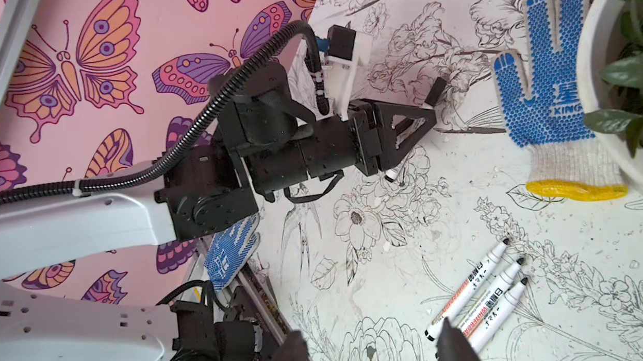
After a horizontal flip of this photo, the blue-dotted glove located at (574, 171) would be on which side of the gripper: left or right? left
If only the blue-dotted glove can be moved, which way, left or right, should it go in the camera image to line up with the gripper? left
